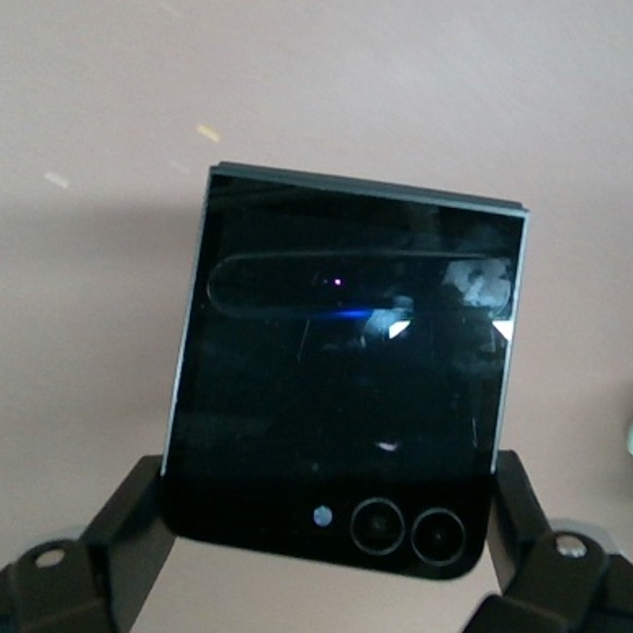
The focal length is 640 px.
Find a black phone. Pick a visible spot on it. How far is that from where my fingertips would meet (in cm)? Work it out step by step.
Where the fingertips would meet: at (328, 473), depth ≈ 16.4 cm
Black phone: at (345, 347), depth ≈ 13.4 cm
Ahead = object depth - fingertip depth = 13.4 - 16.4 = -3.0 cm
Right of the fingertips ≈ 0.6 cm
Down from the fingertips ≈ -3.8 cm
Distance = √(ahead² + right² + down²) = √((-3.0)² + 0.6² + (-3.8)²) = 4.9 cm
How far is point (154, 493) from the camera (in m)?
0.138
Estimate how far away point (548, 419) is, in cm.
35.1
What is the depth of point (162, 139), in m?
0.320
